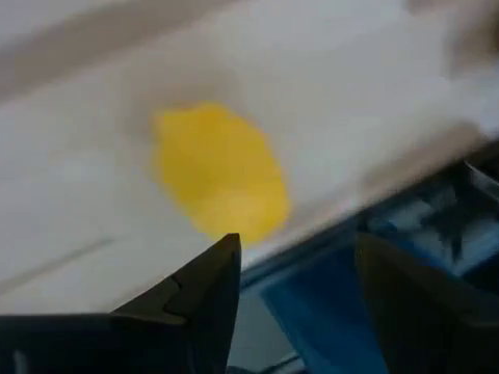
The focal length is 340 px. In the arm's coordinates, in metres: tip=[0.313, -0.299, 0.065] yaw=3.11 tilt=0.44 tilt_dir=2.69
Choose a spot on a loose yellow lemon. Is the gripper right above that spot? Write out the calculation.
Loose yellow lemon: pixel (219, 170)
Going straight down, the gripper lands at: (264, 206)
Gap right in the picture ≈ -0.017 m
Gap up in the picture ≈ 0.017 m
Picture right, in the arm's axes = (cos(yaw), sin(yaw)) = (cos(3.11), sin(3.11)) = (-1.000, 0.032)
Picture up, in the arm's axes = (-sin(yaw), cos(yaw)) = (-0.032, -1.000)
Move = gap right * picture right + gap up * picture up = -0.017 * (-1.000, 0.032) + 0.017 * (-0.032, -1.000) = (0.016, -0.018) m
Target = tip + move = (0.313, -0.299) + (0.016, -0.018) = (0.329, -0.317) m
Distance to move = sqrt(0.016^2 + (-0.018)^2) = 0.024 m
Lined up (within 0.02 m)? 0.024 >= 0.02, so no
